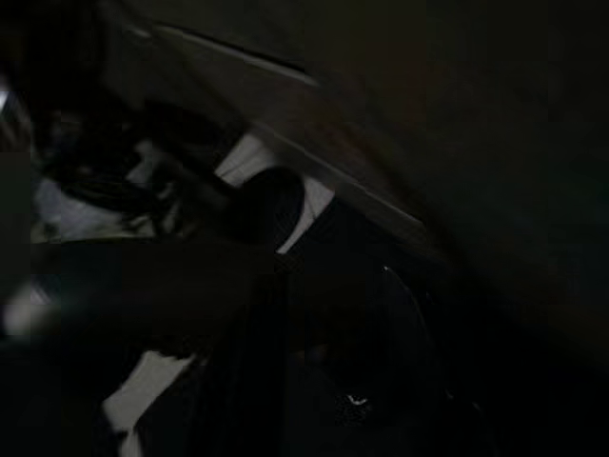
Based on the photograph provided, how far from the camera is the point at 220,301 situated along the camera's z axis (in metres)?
0.115

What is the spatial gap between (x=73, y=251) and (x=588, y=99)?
152 millimetres

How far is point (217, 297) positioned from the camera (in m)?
0.115

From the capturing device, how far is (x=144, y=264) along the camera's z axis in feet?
0.378

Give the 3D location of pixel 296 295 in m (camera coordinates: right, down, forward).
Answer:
(-0.002, 0.025, 0.131)

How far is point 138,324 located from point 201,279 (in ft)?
0.069

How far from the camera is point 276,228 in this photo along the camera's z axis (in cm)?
85.1

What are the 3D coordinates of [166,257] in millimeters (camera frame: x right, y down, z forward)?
(-42, 11, 118)

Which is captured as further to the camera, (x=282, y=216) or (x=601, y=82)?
(x=282, y=216)

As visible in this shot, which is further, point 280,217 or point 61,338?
point 280,217

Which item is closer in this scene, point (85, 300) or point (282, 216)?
point (85, 300)

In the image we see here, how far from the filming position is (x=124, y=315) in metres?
0.107

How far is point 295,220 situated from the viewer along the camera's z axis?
2.799 feet

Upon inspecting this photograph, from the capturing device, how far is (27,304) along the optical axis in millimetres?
105

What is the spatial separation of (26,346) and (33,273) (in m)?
0.020

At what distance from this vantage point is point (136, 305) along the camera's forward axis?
0.108m

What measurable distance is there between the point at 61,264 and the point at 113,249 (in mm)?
14

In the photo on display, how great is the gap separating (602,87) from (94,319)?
0.146 metres

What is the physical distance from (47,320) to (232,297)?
0.050 meters

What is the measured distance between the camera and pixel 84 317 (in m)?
0.104

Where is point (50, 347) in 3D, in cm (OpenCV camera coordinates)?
(-6.8, 3.4, 10.3)
